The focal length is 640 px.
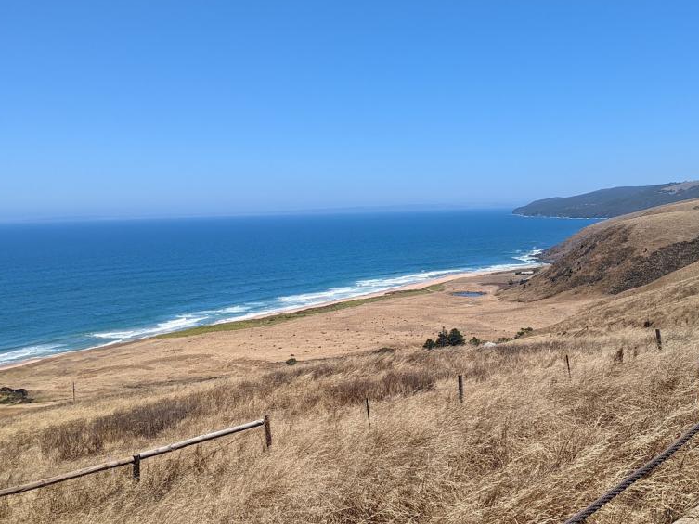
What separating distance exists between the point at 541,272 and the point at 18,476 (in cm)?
6563

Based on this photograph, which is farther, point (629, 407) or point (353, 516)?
point (629, 407)

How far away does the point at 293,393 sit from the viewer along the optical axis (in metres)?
18.2

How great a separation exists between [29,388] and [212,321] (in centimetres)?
2648

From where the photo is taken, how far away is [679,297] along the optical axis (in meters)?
29.6

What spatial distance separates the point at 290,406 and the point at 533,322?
37.2m

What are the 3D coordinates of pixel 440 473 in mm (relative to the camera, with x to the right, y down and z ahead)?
(946, 2194, 6411)

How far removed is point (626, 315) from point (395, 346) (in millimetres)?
17811

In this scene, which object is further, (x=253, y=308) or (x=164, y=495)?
(x=253, y=308)

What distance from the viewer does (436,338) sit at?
149ft

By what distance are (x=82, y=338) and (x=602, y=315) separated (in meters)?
48.2

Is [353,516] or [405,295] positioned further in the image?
[405,295]

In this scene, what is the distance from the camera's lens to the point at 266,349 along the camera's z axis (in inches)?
1860

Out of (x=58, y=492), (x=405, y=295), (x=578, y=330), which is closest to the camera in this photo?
(x=58, y=492)

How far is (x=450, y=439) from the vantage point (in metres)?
7.50

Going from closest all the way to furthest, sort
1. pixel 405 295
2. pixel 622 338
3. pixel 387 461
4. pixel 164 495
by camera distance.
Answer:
pixel 387 461 < pixel 164 495 < pixel 622 338 < pixel 405 295

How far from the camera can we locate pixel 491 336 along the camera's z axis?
146ft

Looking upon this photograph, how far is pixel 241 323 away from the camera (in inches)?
2456

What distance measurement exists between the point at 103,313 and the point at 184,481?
229ft

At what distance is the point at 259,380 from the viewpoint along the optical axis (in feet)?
76.9

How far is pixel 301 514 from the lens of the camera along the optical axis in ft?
20.0

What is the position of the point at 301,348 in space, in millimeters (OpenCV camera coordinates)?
(-3376, 6329, 46524)

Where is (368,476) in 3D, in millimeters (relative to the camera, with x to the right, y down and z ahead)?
(209, 2323, 6775)
